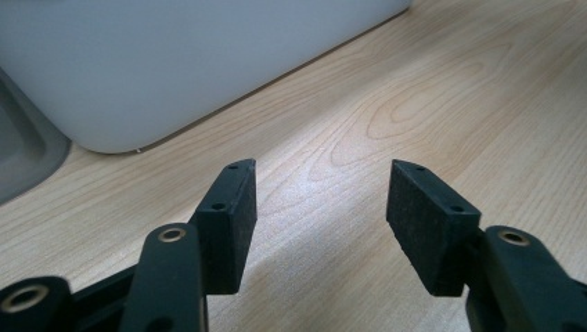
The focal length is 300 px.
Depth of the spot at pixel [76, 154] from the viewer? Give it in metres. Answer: Roughly 0.147 metres.
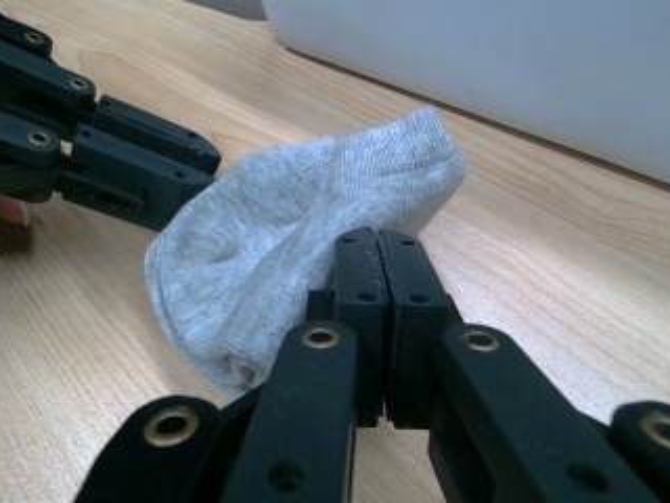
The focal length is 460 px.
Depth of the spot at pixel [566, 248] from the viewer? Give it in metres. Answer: Roughly 0.143 metres.
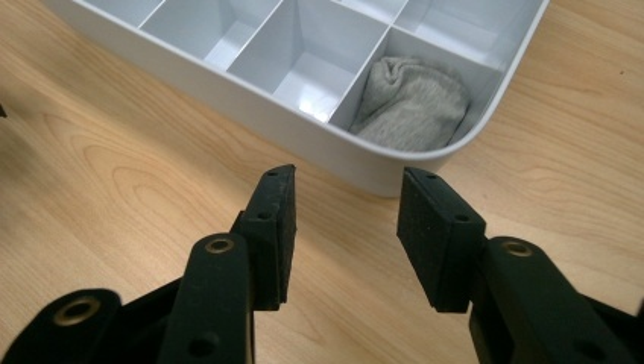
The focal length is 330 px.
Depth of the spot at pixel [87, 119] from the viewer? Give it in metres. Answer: Roughly 0.235 metres.
